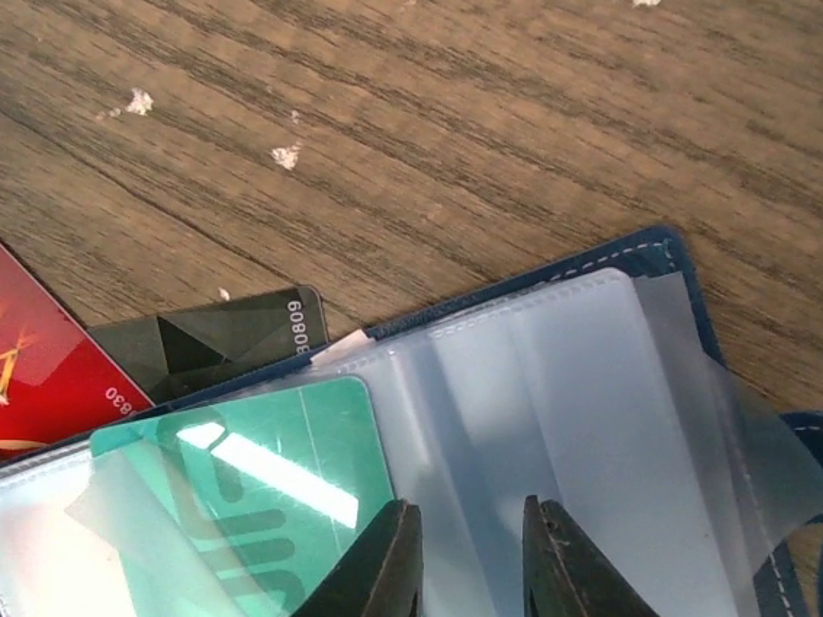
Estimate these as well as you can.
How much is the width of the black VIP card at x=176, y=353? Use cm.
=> 1.6 centimeters
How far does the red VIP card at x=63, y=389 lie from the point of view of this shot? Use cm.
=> 11.9 centimeters
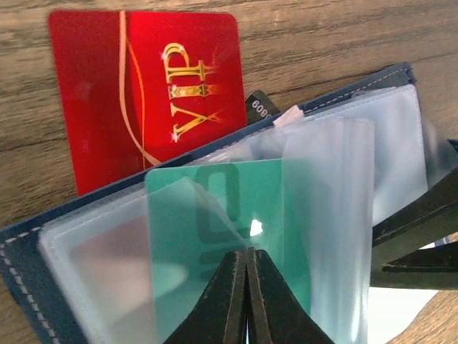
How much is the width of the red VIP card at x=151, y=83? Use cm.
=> 5.4 centimeters
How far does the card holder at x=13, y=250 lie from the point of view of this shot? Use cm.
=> 8.2 centimeters
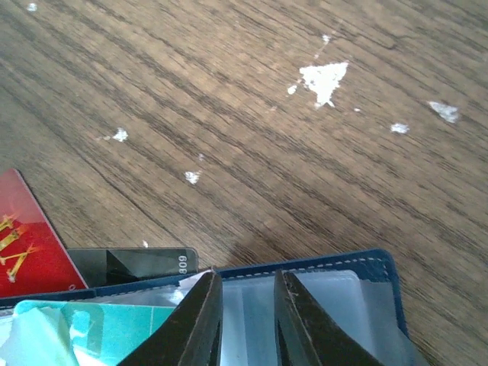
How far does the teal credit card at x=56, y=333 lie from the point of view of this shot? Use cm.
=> 9.0 centimeters
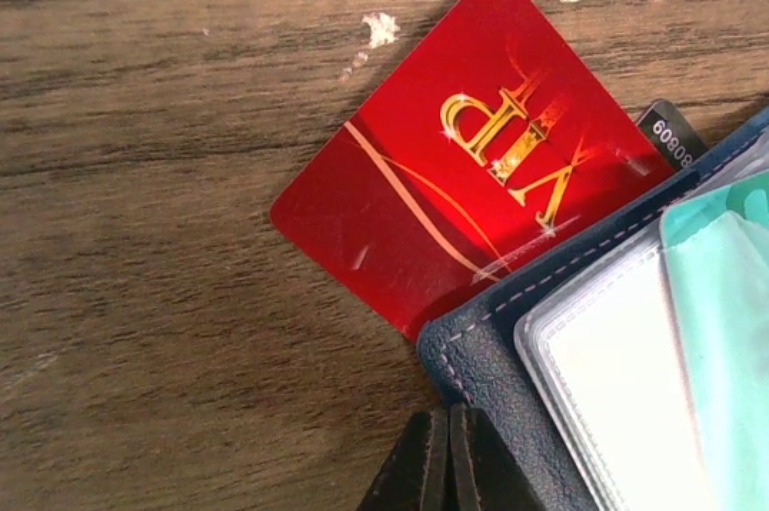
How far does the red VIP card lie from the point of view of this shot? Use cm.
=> 9.2 centimeters
